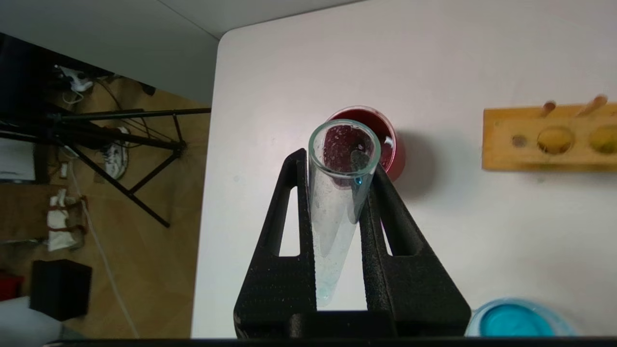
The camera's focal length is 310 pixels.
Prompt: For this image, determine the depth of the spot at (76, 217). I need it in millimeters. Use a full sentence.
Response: The spot at (76, 217) is at a depth of 2028 millimeters.

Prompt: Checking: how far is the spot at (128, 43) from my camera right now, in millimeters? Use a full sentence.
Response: Relative to the camera, the spot at (128, 43) sits at a depth of 606 millimeters.

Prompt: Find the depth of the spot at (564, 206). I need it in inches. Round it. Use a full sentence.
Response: The camera sees the spot at (564, 206) at a depth of 12 inches.

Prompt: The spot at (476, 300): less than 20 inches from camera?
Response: Yep

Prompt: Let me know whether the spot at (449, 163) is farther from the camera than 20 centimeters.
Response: Yep

